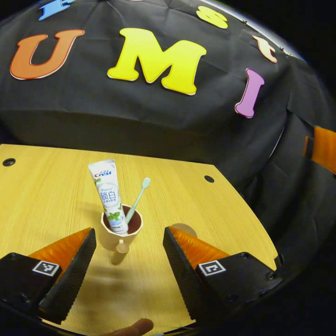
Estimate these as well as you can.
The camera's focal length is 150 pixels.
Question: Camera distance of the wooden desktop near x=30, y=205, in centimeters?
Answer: 22.6 centimeters.

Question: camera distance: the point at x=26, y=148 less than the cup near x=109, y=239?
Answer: Nope.

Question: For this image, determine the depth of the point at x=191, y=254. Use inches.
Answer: 3.9 inches.

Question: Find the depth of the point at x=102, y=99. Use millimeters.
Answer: 415 millimeters.

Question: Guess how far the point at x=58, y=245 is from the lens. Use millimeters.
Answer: 83 millimeters.

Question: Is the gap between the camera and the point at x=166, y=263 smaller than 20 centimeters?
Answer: Nope.

